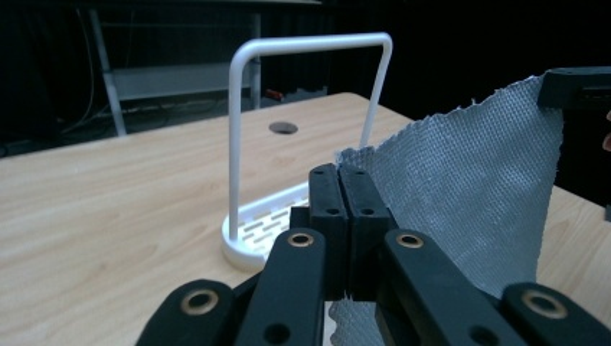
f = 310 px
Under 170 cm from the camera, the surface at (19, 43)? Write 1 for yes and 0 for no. 1
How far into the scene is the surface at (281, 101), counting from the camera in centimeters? 236.7 cm
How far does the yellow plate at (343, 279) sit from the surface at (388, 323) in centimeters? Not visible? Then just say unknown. unknown
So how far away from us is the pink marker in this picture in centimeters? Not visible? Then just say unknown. unknown
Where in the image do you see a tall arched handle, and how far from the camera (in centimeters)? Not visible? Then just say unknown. (310, 43), 21.1 cm
